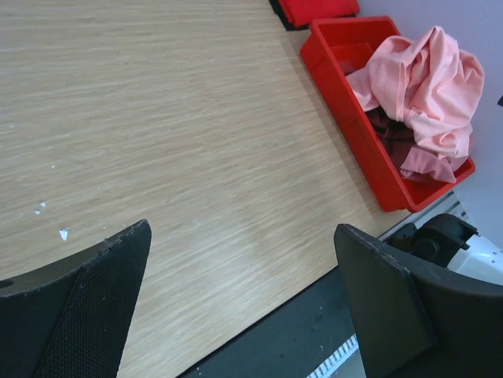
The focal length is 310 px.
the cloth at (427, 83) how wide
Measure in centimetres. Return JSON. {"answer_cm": 23}
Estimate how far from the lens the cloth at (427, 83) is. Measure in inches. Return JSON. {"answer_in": 23}
